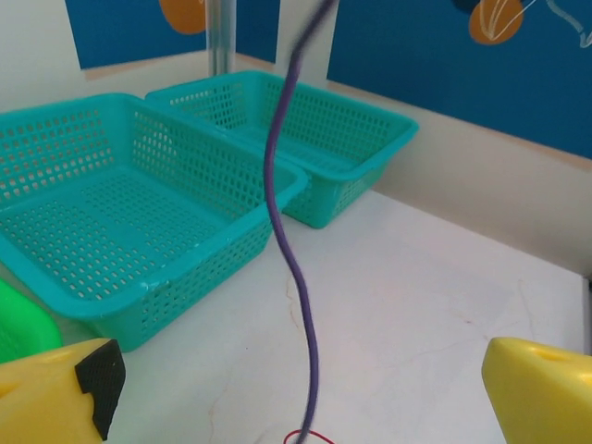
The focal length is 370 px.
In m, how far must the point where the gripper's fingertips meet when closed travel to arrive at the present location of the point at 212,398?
0.23

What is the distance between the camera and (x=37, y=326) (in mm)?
216

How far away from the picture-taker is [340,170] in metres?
0.62

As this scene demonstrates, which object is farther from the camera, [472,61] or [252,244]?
[472,61]

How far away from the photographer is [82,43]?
0.51 metres

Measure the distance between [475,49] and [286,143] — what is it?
13.29 inches

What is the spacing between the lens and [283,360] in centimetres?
32.6

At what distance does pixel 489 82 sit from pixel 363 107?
187 mm

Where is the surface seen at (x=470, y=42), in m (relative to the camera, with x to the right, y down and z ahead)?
(0.235, -0.243, 0.487)

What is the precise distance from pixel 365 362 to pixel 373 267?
0.430 ft

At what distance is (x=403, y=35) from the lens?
20.85 inches

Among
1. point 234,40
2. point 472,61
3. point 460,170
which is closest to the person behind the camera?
point 472,61

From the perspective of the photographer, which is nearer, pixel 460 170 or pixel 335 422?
pixel 335 422

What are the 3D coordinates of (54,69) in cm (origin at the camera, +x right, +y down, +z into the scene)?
(-33.0, -20.7, 49.0)

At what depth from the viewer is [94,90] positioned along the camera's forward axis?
1.795 feet

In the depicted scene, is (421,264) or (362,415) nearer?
(362,415)

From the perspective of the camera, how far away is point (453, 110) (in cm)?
53.6

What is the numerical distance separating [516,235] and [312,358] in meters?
0.42

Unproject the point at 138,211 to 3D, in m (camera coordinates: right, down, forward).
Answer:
(-0.204, -0.013, 0.466)

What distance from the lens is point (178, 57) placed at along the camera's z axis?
0.65m

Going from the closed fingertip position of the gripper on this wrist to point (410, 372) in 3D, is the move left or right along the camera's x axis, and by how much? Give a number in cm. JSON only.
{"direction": "right", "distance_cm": 10.3}

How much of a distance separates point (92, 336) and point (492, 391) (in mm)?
331

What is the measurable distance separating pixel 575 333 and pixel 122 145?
2.043ft

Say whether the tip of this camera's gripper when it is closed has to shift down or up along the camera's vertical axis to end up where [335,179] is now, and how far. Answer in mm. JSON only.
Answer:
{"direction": "up", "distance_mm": 80}

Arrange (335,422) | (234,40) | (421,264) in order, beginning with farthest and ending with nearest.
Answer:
(234,40), (421,264), (335,422)

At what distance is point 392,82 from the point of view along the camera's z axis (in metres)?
0.57

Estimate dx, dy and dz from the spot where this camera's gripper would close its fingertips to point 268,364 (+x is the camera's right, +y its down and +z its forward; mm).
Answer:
(-26, 92, 227)
